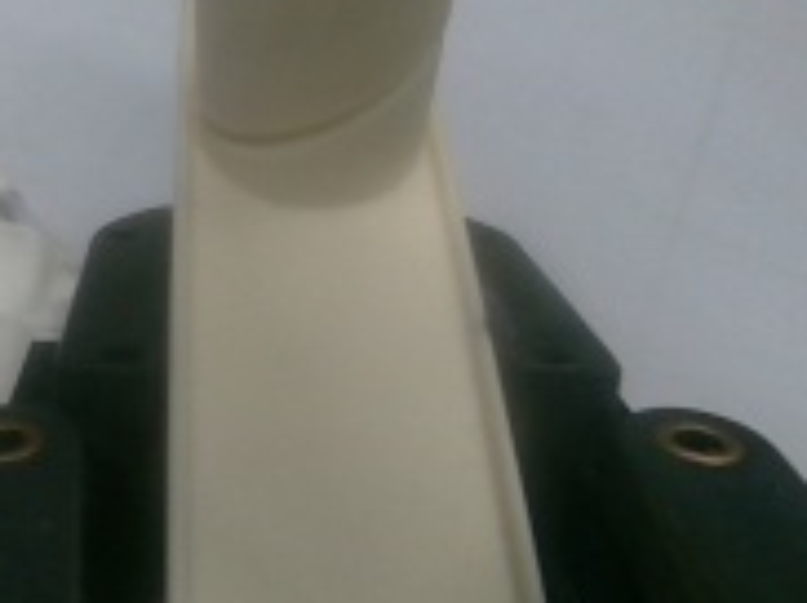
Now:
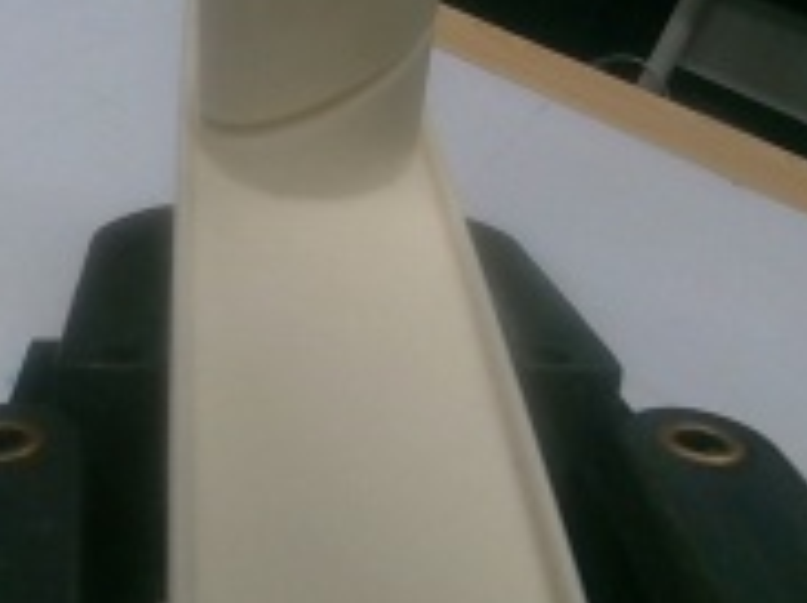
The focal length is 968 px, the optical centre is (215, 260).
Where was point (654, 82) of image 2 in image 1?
out of view
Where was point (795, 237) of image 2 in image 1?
out of view
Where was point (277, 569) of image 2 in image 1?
moved
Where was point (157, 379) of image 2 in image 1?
on the gripper
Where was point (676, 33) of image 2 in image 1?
out of view
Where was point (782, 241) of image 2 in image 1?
out of view
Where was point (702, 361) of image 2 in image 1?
out of view
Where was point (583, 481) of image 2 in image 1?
on the gripper
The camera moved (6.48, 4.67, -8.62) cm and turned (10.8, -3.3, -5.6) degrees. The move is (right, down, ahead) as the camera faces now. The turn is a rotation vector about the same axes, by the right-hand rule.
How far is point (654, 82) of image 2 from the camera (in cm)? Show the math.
Same point in image 1: out of view, so can't triangulate
Depth by eye: about 157.9 cm
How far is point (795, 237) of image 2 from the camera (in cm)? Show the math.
Same point in image 1: out of view, so can't triangulate
Depth by eye: about 35.6 cm
